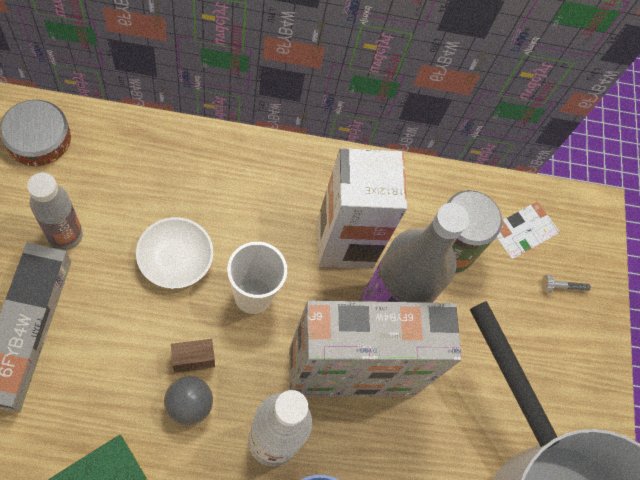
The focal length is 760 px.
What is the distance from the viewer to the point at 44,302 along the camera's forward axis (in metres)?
0.887

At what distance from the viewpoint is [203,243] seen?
97.0cm

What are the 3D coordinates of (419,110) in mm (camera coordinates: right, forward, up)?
(178, 1352, 232)

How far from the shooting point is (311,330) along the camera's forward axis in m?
0.751

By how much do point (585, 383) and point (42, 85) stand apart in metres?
1.085

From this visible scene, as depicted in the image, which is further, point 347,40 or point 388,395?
point 347,40

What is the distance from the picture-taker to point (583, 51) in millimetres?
1153

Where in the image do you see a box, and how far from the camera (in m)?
(361, 207), 0.820 m

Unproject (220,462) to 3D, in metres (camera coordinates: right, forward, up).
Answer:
(-0.116, 0.884, -0.260)

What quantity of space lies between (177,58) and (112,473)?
0.732 metres

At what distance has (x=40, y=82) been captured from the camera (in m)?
1.415

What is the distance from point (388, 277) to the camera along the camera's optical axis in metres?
0.812

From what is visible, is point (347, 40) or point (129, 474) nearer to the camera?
point (129, 474)

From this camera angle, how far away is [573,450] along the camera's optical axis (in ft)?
3.075

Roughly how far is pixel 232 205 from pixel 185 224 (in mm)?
72

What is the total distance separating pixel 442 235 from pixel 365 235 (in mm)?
192

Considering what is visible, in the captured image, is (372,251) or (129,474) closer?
(129,474)

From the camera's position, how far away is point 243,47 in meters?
1.244
